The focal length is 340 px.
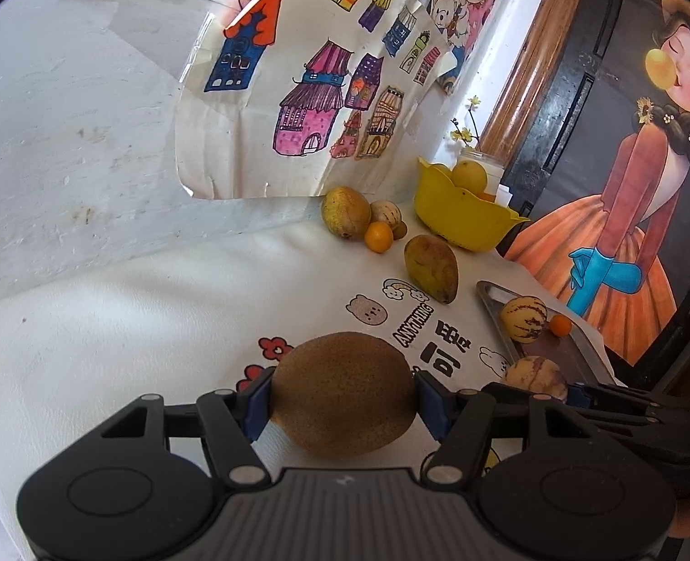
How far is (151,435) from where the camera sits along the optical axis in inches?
2.65

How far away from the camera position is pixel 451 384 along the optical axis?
0.230 metres

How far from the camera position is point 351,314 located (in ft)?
0.836

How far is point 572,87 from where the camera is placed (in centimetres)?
62.3

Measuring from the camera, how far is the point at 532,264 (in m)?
0.829

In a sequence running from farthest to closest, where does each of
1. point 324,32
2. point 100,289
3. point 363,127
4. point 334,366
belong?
point 363,127 → point 324,32 → point 100,289 → point 334,366

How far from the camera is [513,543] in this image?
1.44 inches

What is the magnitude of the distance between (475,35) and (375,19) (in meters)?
0.340

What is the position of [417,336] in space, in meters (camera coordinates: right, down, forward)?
(0.059, 0.045, 0.266)

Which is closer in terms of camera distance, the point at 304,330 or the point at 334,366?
the point at 334,366

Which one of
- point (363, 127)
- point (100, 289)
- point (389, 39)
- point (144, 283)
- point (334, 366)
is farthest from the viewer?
point (363, 127)

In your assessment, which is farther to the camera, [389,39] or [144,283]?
[389,39]

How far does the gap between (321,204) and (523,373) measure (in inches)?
10.83

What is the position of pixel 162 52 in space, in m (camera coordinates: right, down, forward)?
(-0.102, -0.130, 0.136)

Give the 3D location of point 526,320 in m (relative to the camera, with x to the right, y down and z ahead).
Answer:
(0.189, 0.040, 0.313)

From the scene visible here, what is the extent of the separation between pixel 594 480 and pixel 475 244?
0.513 metres

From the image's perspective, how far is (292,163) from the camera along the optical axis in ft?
0.952

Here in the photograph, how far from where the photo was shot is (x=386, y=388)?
12.1 cm

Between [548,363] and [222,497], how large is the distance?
0.193 meters

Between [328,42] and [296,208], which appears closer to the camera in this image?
[328,42]

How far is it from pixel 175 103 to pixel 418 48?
1.028ft

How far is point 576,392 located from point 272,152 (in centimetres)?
29.2

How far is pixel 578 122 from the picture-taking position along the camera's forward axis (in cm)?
64.9
